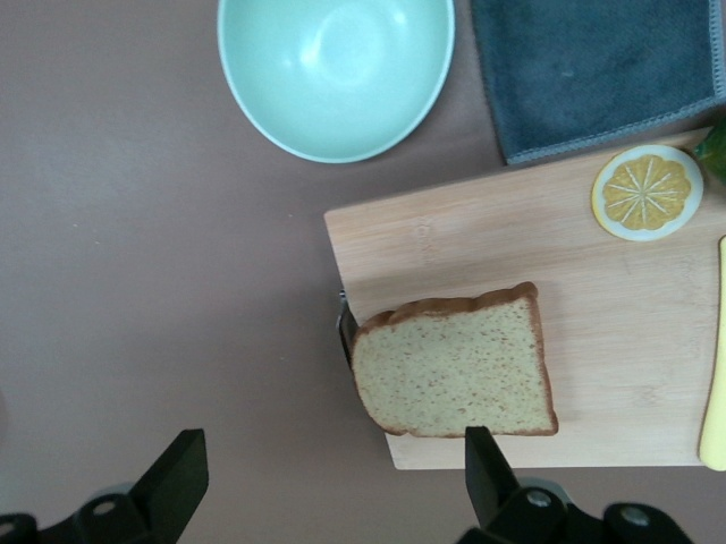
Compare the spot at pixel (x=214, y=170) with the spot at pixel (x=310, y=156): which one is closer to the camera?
spot at pixel (x=310, y=156)
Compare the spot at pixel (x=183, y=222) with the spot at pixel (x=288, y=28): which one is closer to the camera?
spot at pixel (x=288, y=28)
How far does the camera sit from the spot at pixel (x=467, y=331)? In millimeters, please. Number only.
307
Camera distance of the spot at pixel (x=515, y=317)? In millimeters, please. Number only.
295
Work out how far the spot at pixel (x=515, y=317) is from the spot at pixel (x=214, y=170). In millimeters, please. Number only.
246
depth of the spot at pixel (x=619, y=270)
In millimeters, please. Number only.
283
